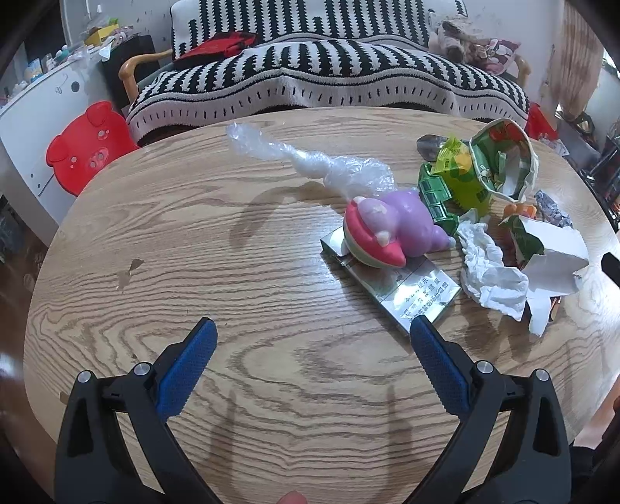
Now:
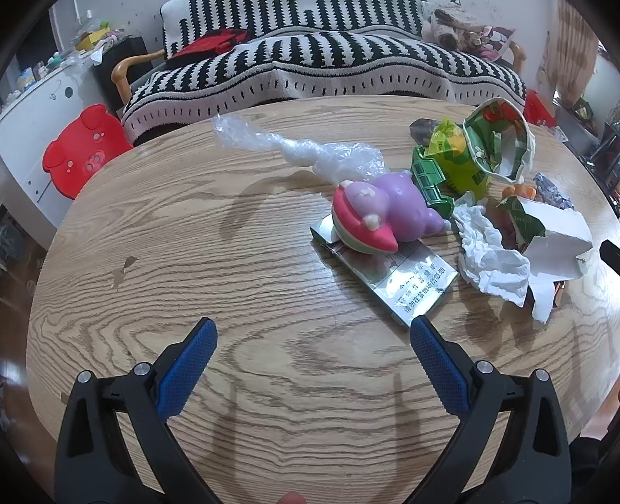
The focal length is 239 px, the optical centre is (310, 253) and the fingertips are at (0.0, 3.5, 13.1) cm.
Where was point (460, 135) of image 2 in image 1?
[466, 153]
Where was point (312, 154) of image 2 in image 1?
[323, 167]
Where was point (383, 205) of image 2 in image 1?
[393, 222]
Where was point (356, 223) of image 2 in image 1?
[367, 239]
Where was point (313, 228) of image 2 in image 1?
[324, 240]
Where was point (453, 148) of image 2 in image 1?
[459, 166]
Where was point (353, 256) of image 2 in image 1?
[362, 269]
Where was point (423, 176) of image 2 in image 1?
[430, 193]
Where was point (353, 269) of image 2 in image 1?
[361, 281]
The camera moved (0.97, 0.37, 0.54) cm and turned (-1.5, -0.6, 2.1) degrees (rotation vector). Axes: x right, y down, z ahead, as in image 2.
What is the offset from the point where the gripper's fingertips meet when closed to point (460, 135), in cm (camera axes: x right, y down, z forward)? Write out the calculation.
Match in image 1: (466, 153)
Lens distortion: too large to triangulate
Estimated depth ~ 17.9 cm
Right of the camera ~ 14.7 cm
Down from the camera ~ -11.5 cm
Offset = (right, down, depth) - fingertips = (14.7, -11.5, 17.9) - (0.0, 3.5, 13.1) = (14.7, -15.0, 4.8) cm
Between the fingers? no
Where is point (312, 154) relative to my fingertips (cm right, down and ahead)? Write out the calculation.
Match in image 1: (323, 167)
Lens distortion: too large to triangulate
Estimated depth ~ 20.3 cm
Right of the camera ~ 0.2 cm
Down from the camera ~ -8.9 cm
Offset = (right, down, depth) - fingertips = (0.2, -8.9, 20.3) - (0.0, 3.5, 13.1) = (0.2, -12.4, 7.2) cm
Between the fingers? no
